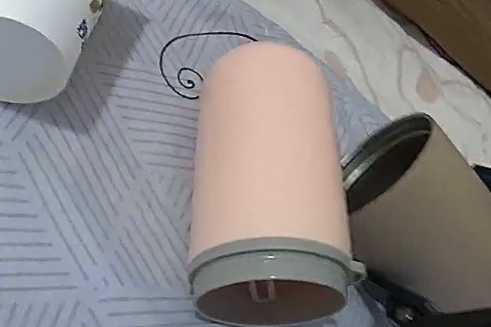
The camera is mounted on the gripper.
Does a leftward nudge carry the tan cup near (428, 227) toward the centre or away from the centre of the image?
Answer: toward the centre
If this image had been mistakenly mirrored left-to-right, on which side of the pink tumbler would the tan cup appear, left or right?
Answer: left
